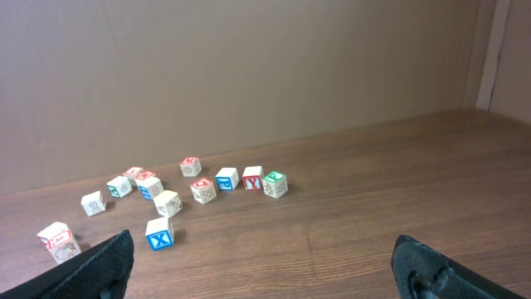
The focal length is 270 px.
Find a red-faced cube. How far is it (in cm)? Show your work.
Pixel: (253, 173)
Edges: (252, 167), (252, 188)
Size in pixels = 188 - 167 = 21 px
Real size ≈ 3.7 cm
Depth = focal length × real size / size in pixels = 270 × 3.7 / 21 = 47.6 cm
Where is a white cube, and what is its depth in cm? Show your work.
Pixel: (93, 202)
Edges: (90, 193), (97, 213)
Size in pixels = √((97 - 90)² + (213 - 193)²) = 21 px
Real size ≈ 3.8 cm
Depth = focal length × real size / size in pixels = 270 × 3.8 / 21 = 48.9 cm
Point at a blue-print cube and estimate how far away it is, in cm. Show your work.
Pixel: (159, 229)
Edges: (155, 220), (164, 247)
Size in pixels = √((164 - 155)² + (247 - 220)²) = 28 px
Real size ≈ 4.0 cm
Depth = focal length × real size / size in pixels = 270 × 4.0 / 28 = 38.6 cm
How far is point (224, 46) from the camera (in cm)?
54.1
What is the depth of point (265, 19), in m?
0.53
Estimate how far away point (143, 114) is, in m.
0.58
